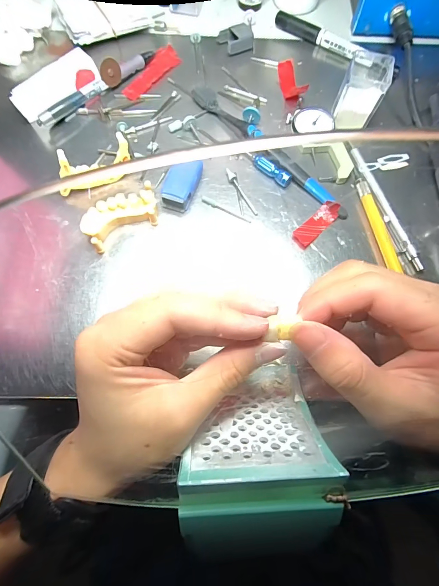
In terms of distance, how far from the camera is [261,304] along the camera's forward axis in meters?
0.153

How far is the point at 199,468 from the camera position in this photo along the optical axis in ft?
0.455

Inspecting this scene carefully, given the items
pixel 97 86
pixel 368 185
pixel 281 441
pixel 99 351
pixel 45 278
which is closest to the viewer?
pixel 99 351

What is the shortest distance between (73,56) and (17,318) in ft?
0.784

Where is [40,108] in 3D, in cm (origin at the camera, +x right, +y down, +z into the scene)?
(-16.1, -16.6, 28.7)

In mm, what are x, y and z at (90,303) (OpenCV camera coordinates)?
(-96, 8, 229)

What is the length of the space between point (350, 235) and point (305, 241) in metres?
0.040

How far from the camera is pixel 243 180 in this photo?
27.0 cm

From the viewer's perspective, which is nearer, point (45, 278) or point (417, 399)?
point (417, 399)

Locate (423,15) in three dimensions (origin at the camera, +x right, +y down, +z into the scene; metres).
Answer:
(0.211, -0.285, 0.333)

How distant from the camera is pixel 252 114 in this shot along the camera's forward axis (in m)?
0.290

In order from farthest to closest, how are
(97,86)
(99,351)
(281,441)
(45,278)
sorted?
1. (97,86)
2. (45,278)
3. (281,441)
4. (99,351)

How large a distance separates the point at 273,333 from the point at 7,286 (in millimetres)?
205

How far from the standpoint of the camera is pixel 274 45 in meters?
0.353

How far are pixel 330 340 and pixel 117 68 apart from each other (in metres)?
0.315

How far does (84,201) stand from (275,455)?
0.796 ft

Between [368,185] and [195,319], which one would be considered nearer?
[195,319]

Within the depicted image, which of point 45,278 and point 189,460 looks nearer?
point 189,460

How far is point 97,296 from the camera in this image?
232mm

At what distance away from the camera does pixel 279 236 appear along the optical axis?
25.2 centimetres

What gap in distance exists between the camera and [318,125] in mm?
286

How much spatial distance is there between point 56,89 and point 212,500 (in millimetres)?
349

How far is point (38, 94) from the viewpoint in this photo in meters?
0.282
